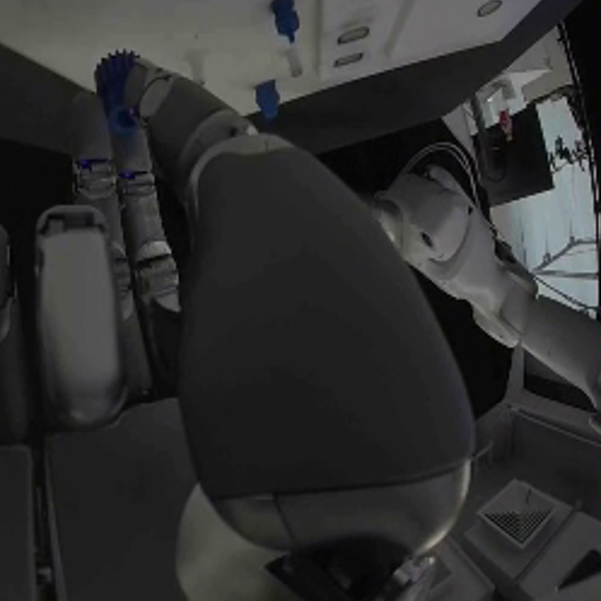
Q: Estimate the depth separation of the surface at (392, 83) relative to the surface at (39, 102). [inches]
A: 8 inches farther.
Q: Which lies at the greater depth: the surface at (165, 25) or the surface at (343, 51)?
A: The surface at (343, 51) is farther.
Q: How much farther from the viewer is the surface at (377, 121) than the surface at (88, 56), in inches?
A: The surface at (377, 121) is farther by 16 inches.
